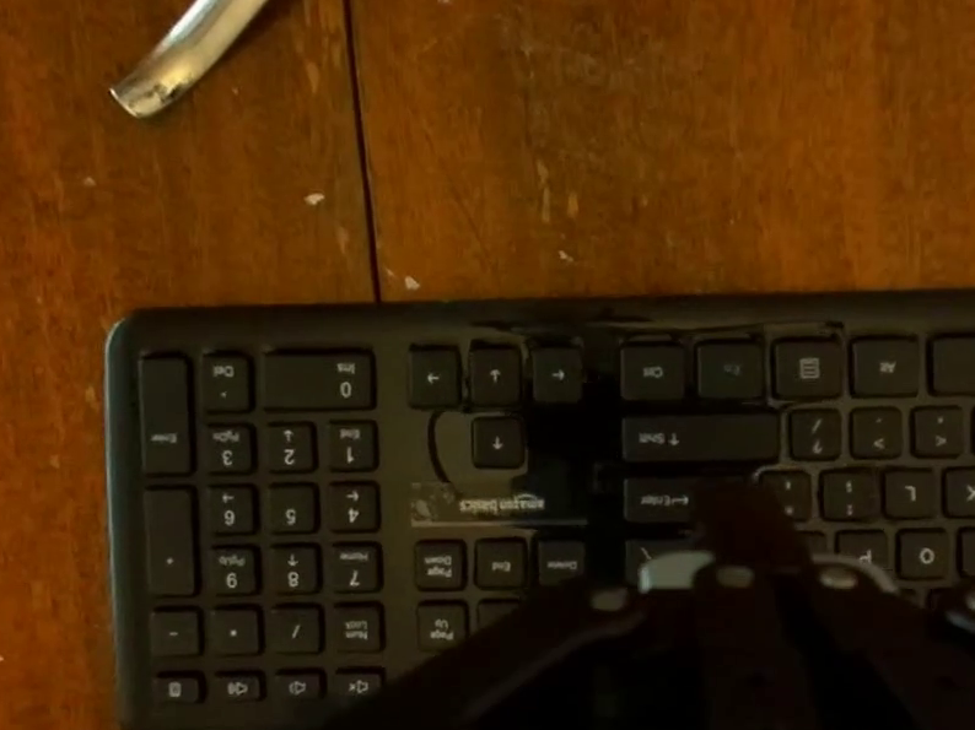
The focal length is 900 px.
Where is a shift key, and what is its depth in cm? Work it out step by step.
Pixel: (709, 437)
Endpoints: (622, 439), (778, 436)
Size in pixels = sqrt((778 - 622)^2 + (439 - 436)^2) = 156 px
Real size: about 4.8 cm
Distance from the camera = focal length * real size / size in pixels = 900 * 4.8 / 156 = 27.7 cm
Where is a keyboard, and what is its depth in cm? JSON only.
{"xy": [387, 464], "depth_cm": 28.0}
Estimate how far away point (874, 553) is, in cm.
27.9
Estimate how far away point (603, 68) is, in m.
0.28
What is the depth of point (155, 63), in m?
0.28
